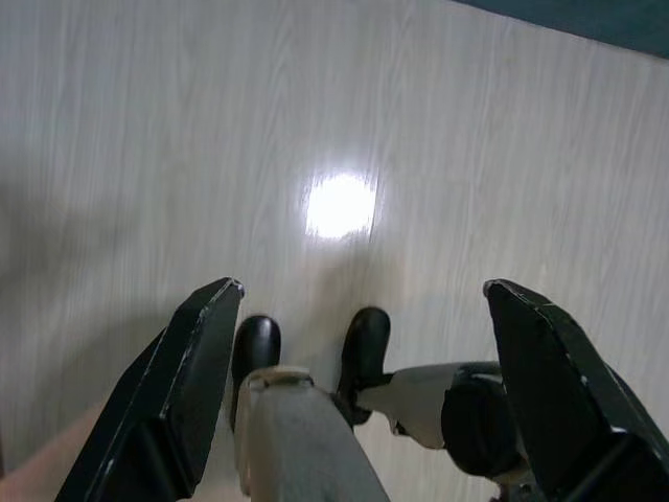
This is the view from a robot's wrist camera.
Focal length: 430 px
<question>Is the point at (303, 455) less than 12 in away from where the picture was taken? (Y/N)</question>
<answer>Y</answer>
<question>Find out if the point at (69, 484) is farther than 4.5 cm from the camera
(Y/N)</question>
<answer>Y</answer>
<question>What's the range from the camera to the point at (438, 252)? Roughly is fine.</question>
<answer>about 70 cm</answer>
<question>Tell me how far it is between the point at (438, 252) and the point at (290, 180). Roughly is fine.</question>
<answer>about 27 cm</answer>
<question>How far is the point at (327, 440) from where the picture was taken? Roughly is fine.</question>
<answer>about 26 cm</answer>
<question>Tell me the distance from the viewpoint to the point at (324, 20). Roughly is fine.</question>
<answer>about 64 cm</answer>
